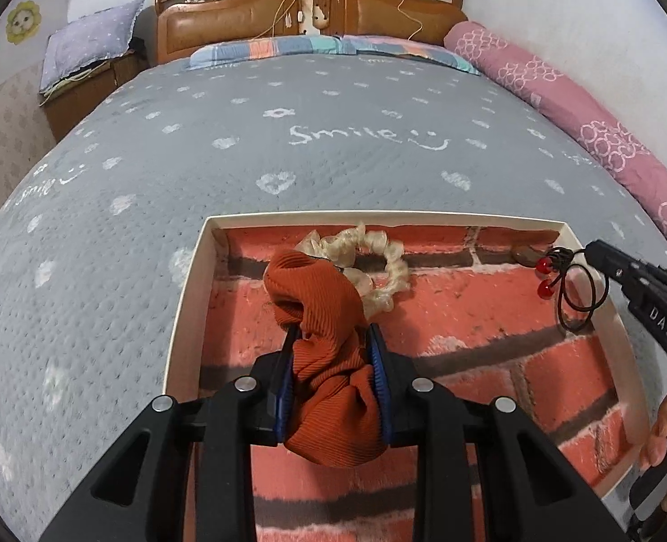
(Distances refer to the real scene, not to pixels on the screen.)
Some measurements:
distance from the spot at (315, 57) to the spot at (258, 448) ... 1.07 metres
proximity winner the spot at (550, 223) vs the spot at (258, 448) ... the spot at (258, 448)
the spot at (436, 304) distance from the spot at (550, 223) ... 0.16 metres
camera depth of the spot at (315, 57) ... 0.78 metres
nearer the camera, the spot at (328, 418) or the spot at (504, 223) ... the spot at (328, 418)
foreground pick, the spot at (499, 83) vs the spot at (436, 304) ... the spot at (436, 304)
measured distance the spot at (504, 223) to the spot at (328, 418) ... 0.22 metres
